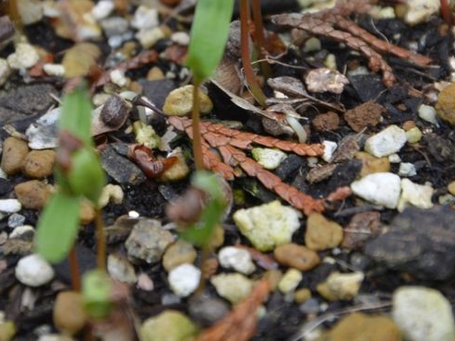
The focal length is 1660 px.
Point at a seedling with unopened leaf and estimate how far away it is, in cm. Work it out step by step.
Position in the image: (73, 183)
Endpoints: (75, 286), (81, 82)
Span in the image = √((81 − 75)² + (286 − 82)²) = 204 px
True span ≈ 2.1 cm
Depth = focal length × true span / span in the image = 1660 × 2.1 / 204 = 17.1 cm
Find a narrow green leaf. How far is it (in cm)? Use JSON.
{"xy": [212, 15], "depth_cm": 17.3}
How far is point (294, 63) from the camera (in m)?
0.208
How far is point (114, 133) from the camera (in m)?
0.200
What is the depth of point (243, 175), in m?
0.194
